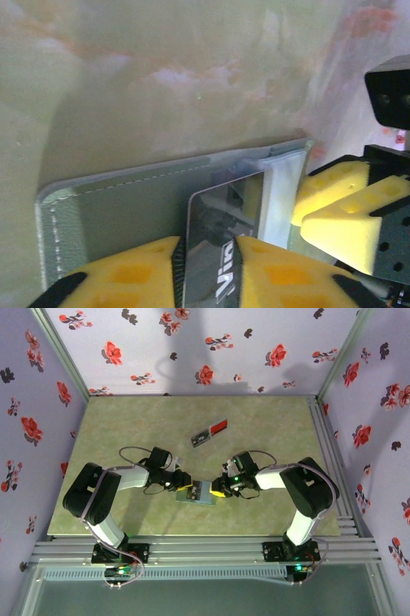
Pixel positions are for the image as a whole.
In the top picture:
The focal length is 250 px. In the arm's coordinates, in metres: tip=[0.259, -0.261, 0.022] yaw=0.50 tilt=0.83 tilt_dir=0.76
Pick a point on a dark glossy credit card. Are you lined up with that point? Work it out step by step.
Dark glossy credit card: pixel (224, 212)
Going straight down, the gripper lands at: (192, 223)
Gap right in the picture ≈ 0.019 m
Gap up in the picture ≈ -0.002 m
Picture right, in the arm's axes = (cos(yaw), sin(yaw)) = (cos(0.50), sin(0.50)) = (0.878, 0.479)
Picture up, in the arm's axes = (-sin(yaw), cos(yaw)) = (-0.479, 0.878)
Move = gap right × picture right + gap up × picture up = 0.019 × (0.878, 0.479) + (-0.002) × (-0.479, 0.878) = (0.018, 0.007) m
New position = tip + move = (0.259, -0.261) + (0.018, 0.007) = (0.277, -0.254) m
Distance to move = √(0.018² + 0.007²) = 0.019 m
Lined up (within 0.02 m)? 0.019 < 0.02, so yes
